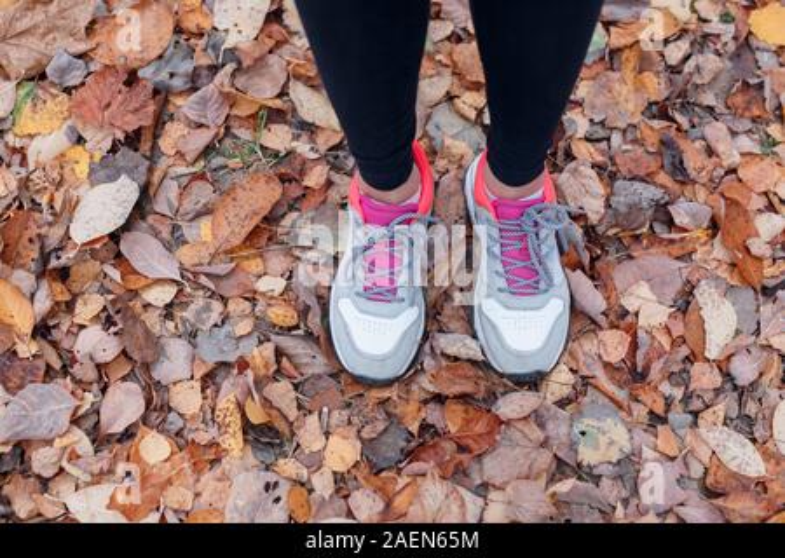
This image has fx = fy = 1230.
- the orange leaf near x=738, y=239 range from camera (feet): 4.2
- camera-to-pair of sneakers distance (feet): 4.1
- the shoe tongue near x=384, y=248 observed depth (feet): 4.0
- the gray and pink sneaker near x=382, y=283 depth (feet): 4.0
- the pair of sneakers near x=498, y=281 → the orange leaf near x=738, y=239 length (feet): 0.9
